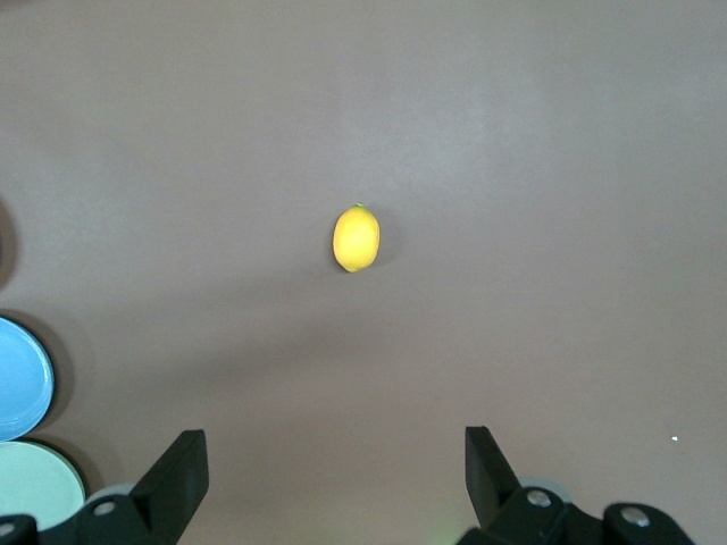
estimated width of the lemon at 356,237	63 mm.
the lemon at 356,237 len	90 mm.
